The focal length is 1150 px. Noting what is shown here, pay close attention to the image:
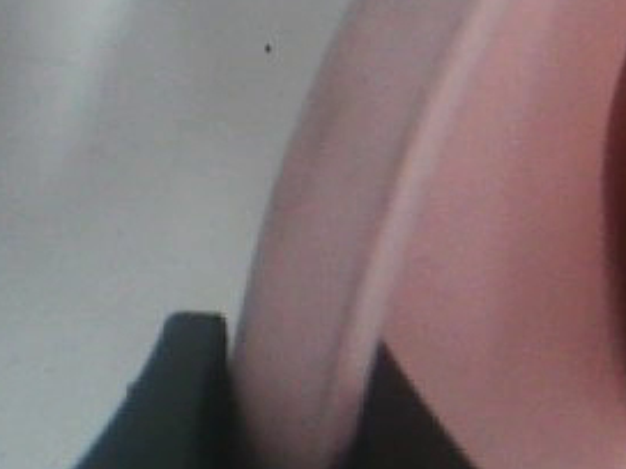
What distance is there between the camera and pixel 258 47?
0.23 meters

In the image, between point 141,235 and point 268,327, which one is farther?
point 141,235

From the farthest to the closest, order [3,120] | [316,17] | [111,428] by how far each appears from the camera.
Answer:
1. [316,17]
2. [3,120]
3. [111,428]

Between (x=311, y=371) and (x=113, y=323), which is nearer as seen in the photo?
(x=311, y=371)

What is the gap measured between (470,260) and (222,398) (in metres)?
0.04

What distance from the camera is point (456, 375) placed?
134mm

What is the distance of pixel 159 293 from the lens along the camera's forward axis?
22.2 cm

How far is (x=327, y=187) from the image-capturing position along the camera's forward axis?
95mm

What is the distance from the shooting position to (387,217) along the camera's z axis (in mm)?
89

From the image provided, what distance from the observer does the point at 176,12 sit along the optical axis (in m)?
0.21

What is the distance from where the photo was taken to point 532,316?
5.59 inches

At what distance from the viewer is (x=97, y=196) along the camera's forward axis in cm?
21.1

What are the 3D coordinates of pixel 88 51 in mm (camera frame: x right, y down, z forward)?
(-41, -33, 204)

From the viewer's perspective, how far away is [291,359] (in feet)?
0.31

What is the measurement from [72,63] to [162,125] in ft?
0.07

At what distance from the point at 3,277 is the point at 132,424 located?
4.58 inches

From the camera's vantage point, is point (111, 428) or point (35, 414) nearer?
point (111, 428)

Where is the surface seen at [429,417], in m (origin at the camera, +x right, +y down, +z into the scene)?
(0.010, 0.015, 0.099)

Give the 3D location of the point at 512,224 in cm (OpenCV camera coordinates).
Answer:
(2.3, -0.1, 13.7)

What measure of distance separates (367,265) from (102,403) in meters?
0.14

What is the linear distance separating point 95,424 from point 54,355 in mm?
17

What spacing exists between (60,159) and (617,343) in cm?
10.2

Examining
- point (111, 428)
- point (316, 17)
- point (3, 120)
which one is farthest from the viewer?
point (316, 17)
